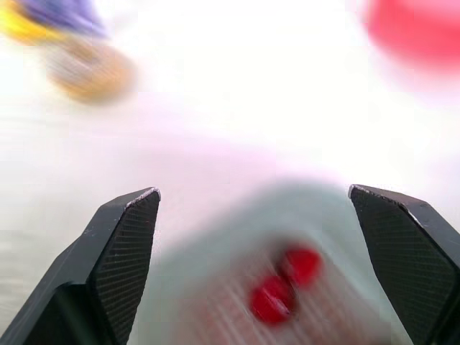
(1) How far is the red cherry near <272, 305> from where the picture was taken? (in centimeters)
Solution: About 19.7 cm.
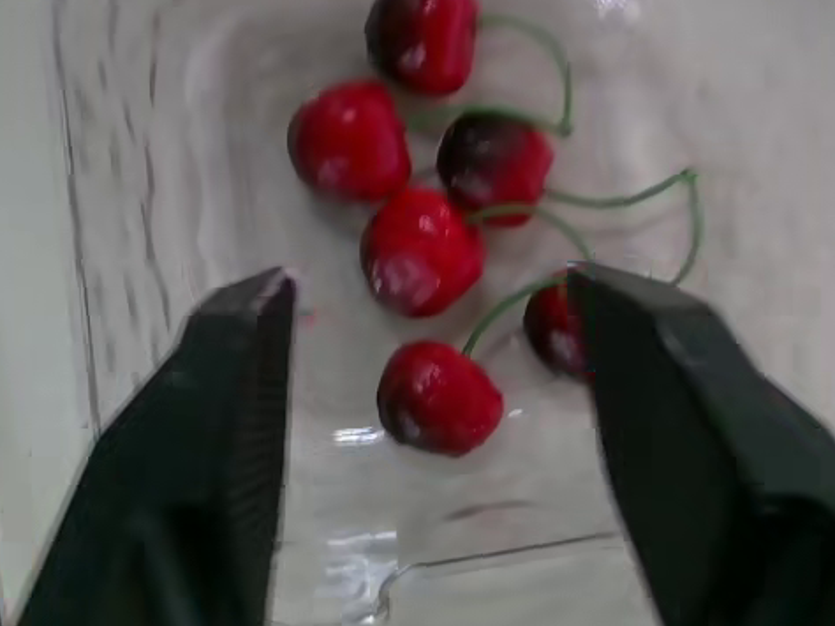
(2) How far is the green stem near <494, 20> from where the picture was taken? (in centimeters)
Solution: About 19.4 cm.
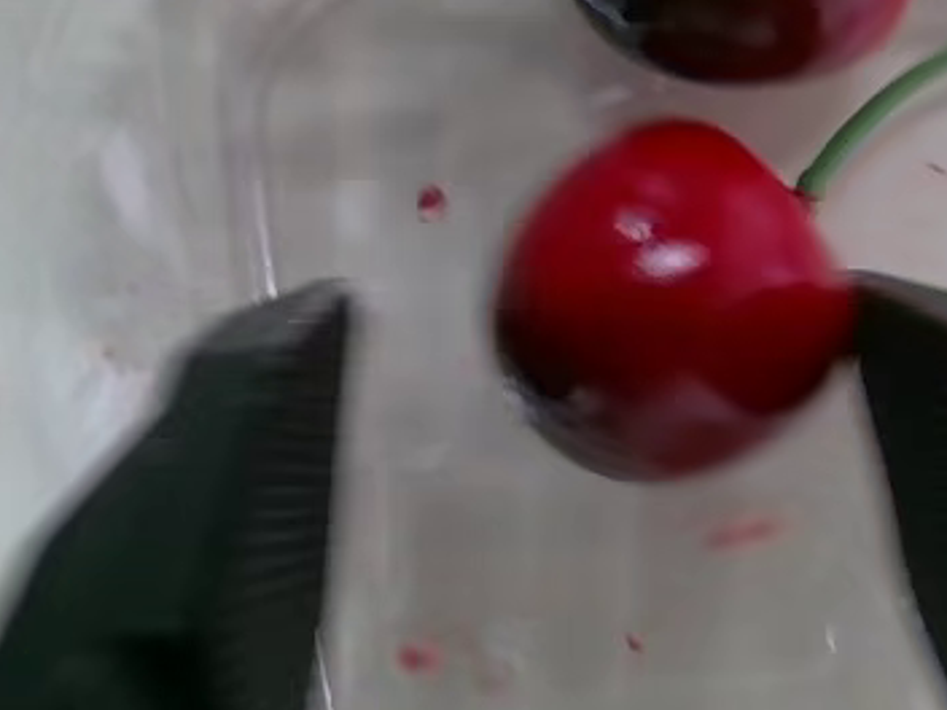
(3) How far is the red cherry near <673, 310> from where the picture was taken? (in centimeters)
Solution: About 8.7 cm.
